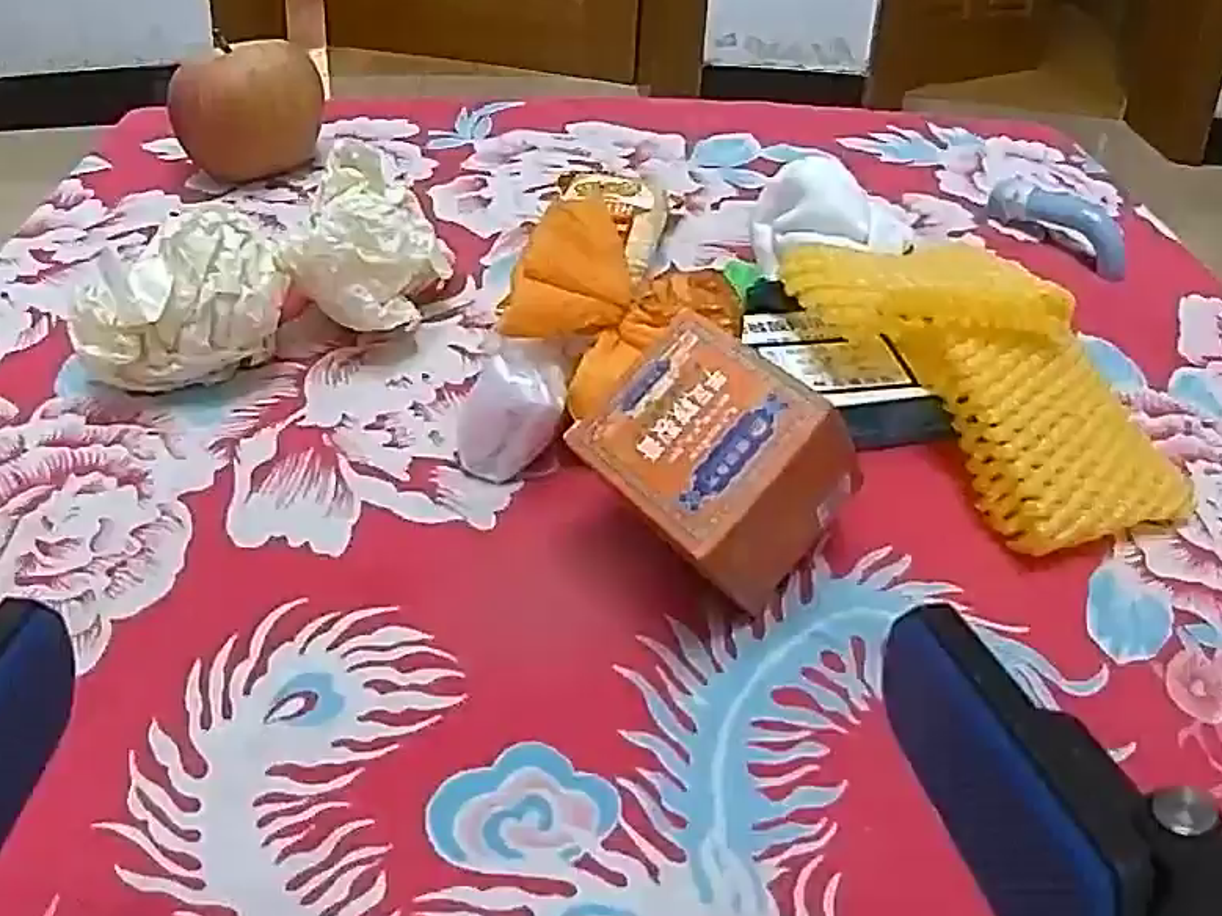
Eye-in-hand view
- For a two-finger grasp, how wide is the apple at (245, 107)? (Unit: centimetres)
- 6.9 cm.
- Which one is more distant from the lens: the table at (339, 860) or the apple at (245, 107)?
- The apple.
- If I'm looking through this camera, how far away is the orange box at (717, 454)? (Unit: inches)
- 7.9 in.
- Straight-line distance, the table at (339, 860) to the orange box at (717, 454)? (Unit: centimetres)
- 11.5 cm.
